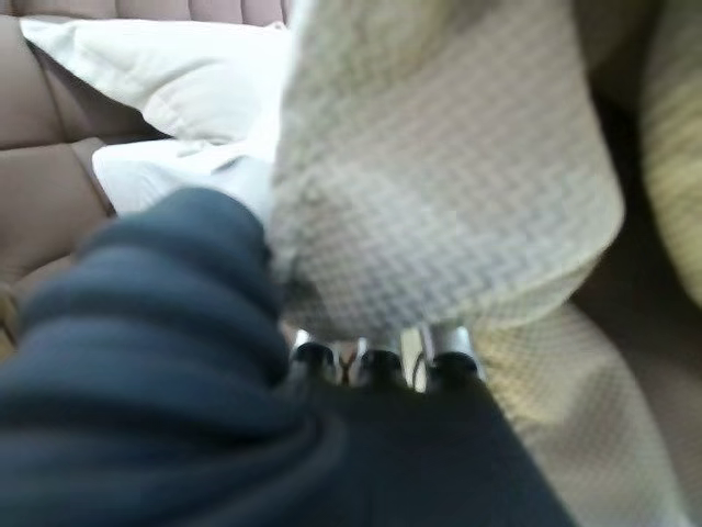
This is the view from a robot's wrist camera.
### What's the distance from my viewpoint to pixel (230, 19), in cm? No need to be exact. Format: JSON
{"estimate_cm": 90}

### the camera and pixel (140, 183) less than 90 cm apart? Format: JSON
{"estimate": true}

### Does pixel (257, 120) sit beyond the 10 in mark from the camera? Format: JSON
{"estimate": true}

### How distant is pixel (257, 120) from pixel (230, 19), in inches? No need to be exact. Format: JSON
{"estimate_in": 20}

